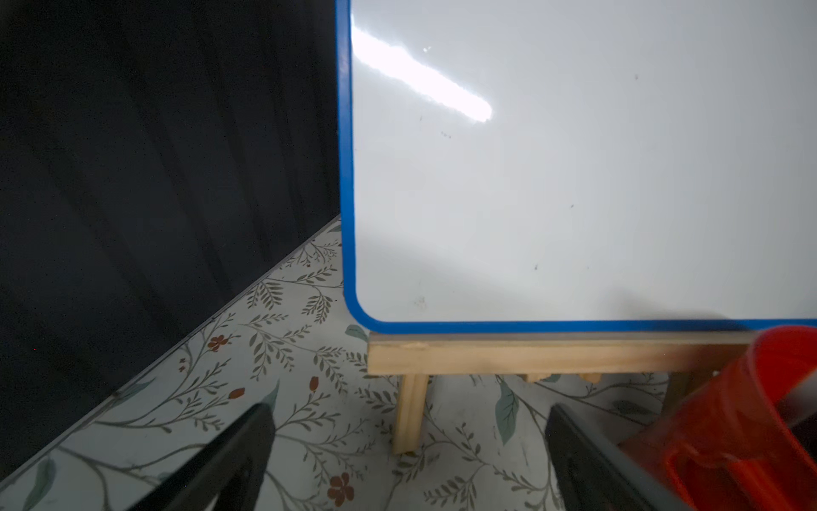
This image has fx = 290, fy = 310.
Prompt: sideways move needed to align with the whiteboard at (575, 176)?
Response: Right by 7.3 centimetres.

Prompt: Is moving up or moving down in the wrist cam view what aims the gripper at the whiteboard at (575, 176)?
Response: Up.

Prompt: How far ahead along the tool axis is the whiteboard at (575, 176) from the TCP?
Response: Approx. 6.4 centimetres.

